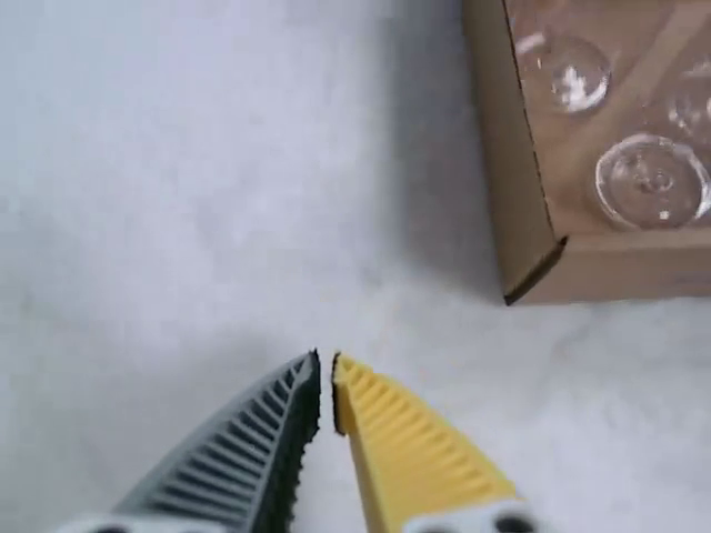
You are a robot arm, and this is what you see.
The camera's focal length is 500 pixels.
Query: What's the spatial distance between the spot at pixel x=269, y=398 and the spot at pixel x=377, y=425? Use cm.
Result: 2.5
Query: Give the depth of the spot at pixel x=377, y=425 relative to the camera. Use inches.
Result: 4.1
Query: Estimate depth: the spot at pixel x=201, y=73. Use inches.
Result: 9.6
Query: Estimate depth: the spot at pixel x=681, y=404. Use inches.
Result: 7.2
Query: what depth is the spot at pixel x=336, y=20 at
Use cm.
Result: 24.7
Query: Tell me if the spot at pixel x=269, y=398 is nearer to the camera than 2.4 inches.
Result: no
